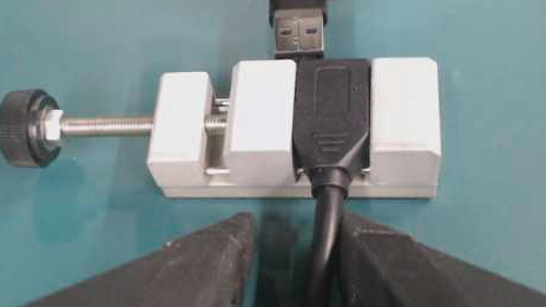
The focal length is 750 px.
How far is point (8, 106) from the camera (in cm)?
18.2
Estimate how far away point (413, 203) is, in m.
0.182
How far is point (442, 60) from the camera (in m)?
0.202
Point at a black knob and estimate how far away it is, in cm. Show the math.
Position in the image: (24, 149)
Opposite edges: (28, 90), (28, 167)
Apparent size = 167 - 90 = 77 px
Physical size ≈ 1.9 cm
Distance = focal length × physical size / apparent size = 750 × 1.9 / 77 = 18.5 cm
